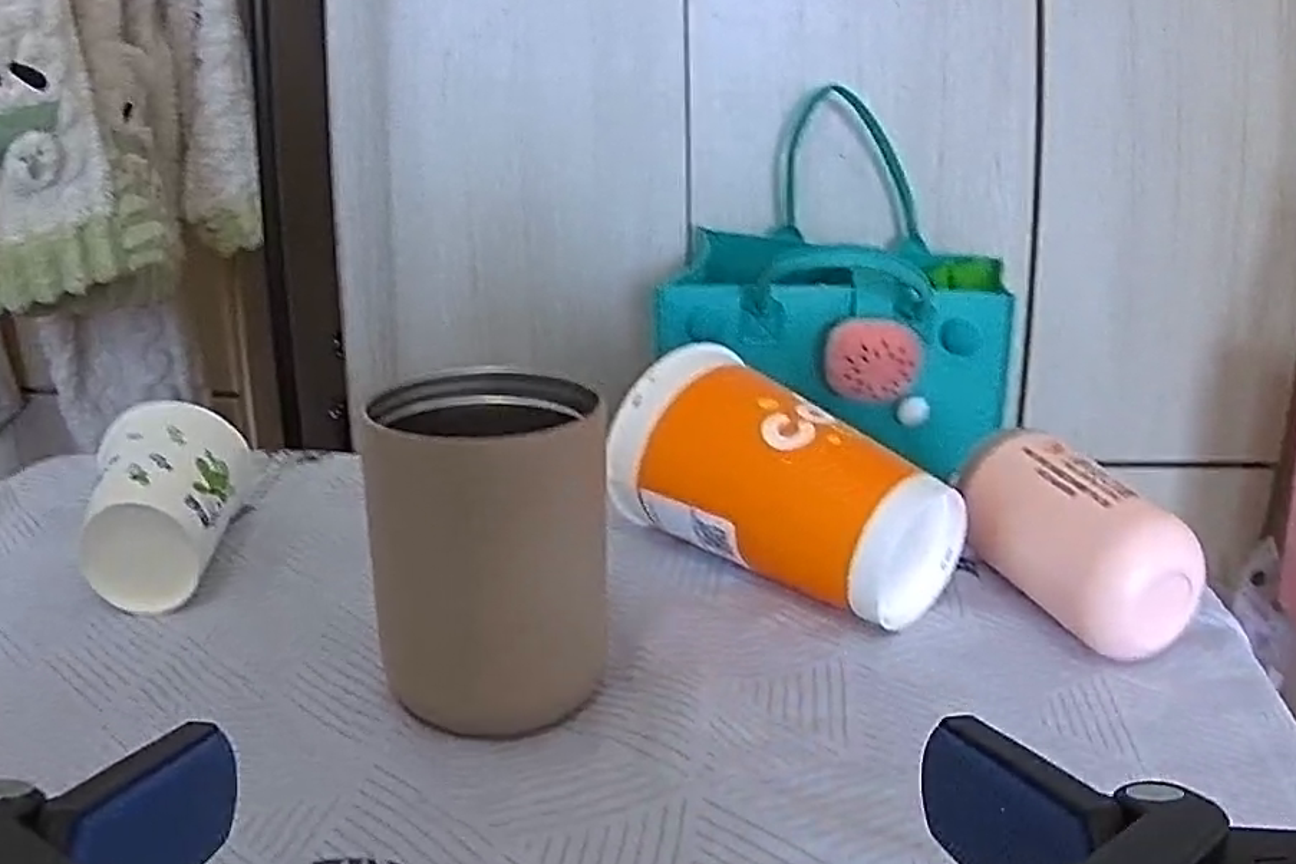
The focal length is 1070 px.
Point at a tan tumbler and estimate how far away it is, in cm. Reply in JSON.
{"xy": [487, 501], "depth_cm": 29.4}
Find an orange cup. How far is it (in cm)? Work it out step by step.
Pixel: (725, 462)
Endpoints: (621, 405), (952, 570)
Apparent size = √((952 - 621)² + (570 - 405)²) = 370 px
True size ≈ 15.0 cm
Distance from the camera = focal length · true size / apparent size = 1070 · 15.0 / 370 = 43.4 cm
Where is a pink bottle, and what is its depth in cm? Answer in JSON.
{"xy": [1117, 566], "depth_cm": 34.3}
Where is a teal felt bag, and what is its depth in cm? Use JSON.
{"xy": [893, 339], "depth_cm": 79.0}
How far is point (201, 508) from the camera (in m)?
0.407
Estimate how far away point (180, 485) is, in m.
0.402
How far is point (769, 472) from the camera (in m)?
0.398
